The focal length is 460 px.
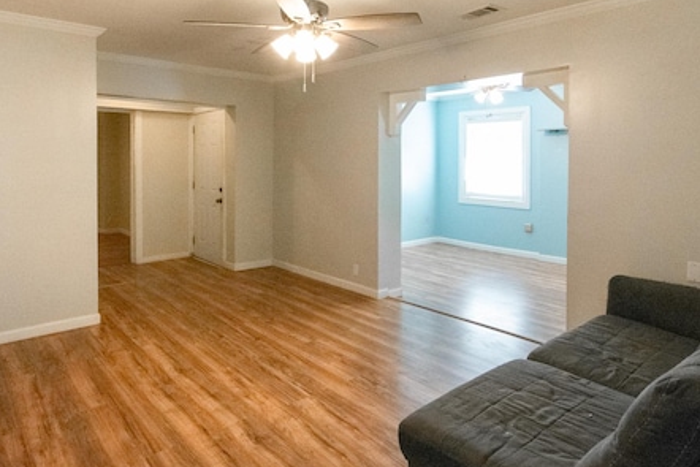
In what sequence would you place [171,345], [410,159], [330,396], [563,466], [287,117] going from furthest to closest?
[410,159] > [287,117] > [171,345] > [330,396] > [563,466]

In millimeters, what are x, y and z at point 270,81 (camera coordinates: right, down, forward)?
(-1045, -1977, 5724)

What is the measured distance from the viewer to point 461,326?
13.4 ft

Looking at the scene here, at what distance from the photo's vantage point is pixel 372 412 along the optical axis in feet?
8.78

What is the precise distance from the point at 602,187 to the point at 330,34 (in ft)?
7.05

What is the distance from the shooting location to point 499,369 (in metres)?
2.27

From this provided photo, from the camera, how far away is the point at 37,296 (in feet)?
11.6

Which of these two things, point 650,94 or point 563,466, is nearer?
point 563,466

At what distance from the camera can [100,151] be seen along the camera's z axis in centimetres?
823

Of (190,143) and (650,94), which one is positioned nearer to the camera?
(650,94)

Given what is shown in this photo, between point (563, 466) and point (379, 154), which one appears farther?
point (379, 154)

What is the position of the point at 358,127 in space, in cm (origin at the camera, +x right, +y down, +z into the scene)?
(8, -114, 482)

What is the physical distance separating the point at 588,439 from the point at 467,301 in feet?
10.0

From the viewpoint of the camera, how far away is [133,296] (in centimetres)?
469

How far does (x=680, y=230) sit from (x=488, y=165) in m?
4.55

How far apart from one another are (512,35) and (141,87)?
3.61 m

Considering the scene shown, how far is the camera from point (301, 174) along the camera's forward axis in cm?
557

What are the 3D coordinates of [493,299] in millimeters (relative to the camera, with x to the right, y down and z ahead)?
(1440, 656, 4885)

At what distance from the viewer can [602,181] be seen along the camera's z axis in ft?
10.9

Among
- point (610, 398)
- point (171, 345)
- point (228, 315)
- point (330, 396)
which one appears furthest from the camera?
point (228, 315)

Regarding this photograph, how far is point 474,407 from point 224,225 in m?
4.67

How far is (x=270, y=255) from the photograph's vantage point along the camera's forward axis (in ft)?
20.2

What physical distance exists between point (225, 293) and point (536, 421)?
12.0ft
